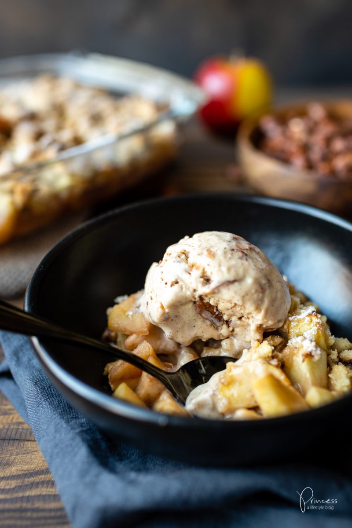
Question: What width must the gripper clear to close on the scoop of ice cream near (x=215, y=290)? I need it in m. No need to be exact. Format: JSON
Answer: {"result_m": 0.06}

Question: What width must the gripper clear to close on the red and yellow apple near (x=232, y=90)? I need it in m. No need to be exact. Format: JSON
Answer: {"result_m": 0.07}

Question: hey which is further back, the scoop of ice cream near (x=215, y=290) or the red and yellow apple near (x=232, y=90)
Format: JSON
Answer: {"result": "red and yellow apple"}

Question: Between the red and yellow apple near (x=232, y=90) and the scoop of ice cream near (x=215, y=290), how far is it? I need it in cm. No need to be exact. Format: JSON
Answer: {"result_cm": 32}

